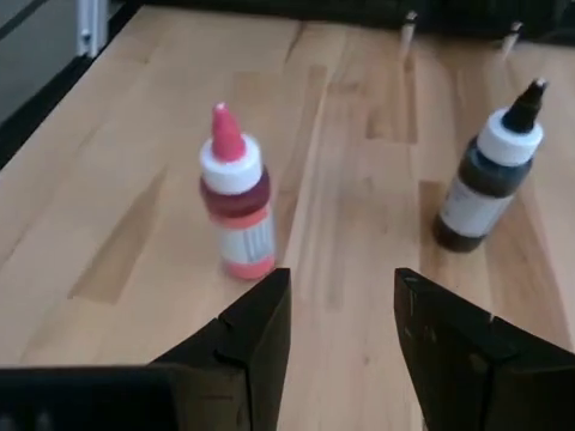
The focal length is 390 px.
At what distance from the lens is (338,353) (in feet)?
0.705

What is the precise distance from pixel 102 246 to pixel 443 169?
0.835 feet

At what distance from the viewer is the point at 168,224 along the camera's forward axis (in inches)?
10.67

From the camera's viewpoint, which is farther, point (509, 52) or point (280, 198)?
point (509, 52)

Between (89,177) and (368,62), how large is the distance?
27.6 cm

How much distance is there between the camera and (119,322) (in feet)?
0.754

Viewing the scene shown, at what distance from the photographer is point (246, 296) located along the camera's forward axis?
0.086 meters

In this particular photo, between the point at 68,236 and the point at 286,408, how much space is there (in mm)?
184

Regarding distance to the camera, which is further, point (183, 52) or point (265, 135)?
point (183, 52)

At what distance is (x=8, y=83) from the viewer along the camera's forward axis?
5.824 ft

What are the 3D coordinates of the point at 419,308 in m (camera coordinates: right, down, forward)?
(0.029, 0.020, 0.082)

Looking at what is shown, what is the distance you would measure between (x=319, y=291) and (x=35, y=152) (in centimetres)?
25.3

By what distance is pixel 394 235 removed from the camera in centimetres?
26.2

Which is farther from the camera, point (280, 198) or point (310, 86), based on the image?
point (310, 86)

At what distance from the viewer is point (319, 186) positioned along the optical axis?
28.9 centimetres

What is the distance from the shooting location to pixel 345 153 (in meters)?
0.309

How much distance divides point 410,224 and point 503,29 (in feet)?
0.867

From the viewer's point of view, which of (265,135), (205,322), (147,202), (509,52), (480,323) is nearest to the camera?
(480,323)

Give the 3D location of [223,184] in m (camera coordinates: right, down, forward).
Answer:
(-0.028, -0.014, 0.175)

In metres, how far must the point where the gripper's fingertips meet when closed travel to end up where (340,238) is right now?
0.154

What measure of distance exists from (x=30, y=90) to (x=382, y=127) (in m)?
0.321

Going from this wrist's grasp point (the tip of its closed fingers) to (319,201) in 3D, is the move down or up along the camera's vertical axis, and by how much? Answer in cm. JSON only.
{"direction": "up", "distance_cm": 2.9}

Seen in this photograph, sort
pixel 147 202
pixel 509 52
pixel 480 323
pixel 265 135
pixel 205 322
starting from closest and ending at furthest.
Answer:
pixel 480 323
pixel 205 322
pixel 147 202
pixel 265 135
pixel 509 52

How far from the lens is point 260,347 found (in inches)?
2.62

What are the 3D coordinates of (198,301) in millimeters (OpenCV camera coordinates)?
(-54, 52, 236)

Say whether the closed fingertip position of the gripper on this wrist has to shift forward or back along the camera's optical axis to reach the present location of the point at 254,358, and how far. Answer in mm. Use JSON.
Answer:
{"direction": "back", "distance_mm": 45}

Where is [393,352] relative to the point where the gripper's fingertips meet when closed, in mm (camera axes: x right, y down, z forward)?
(43, 59, 106)
